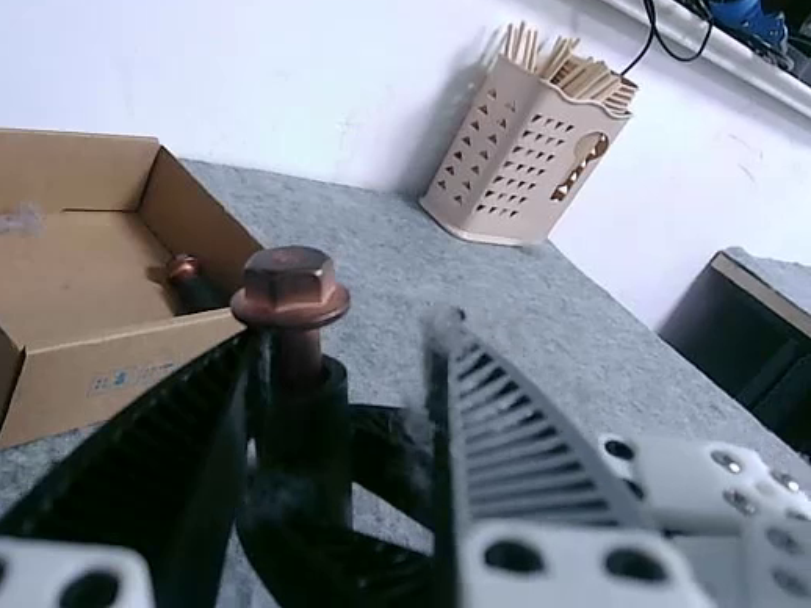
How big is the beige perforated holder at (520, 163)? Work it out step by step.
Physical size ≈ 15.5 cm
Edge pixels: (482, 240), (560, 92)
Apparent size = √((560 − 482)² + (240 − 92)²) = 167 px
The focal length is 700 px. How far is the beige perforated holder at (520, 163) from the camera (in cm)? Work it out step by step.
Depth = focal length × physical size ÷ apparent size = 700 × 15.5 ÷ 167 = 65.0 cm
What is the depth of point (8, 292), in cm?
33.2
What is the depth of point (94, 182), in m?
0.410
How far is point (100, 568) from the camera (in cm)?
7.1
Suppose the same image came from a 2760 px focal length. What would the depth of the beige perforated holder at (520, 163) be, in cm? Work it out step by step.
Depth = focal length × physical size ÷ apparent size = 2760 × 15.5 ÷ 167 = 256.2 cm
